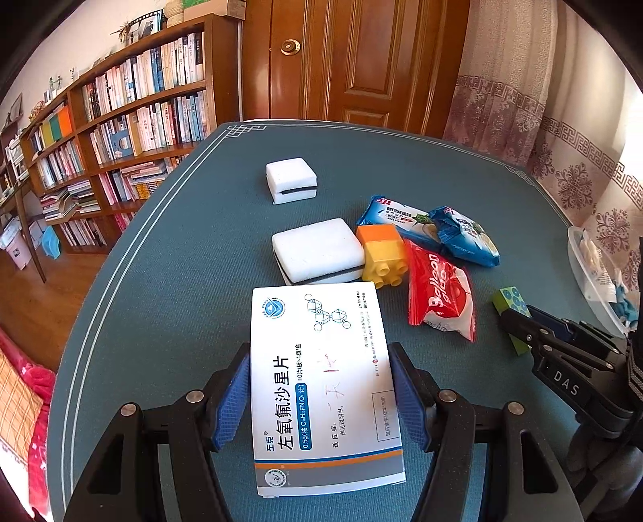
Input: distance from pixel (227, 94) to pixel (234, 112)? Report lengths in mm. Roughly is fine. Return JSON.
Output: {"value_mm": 109}
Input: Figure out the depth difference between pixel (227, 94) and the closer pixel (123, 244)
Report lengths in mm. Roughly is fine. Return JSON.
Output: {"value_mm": 459}
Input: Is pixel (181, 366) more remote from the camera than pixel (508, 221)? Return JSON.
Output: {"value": false}
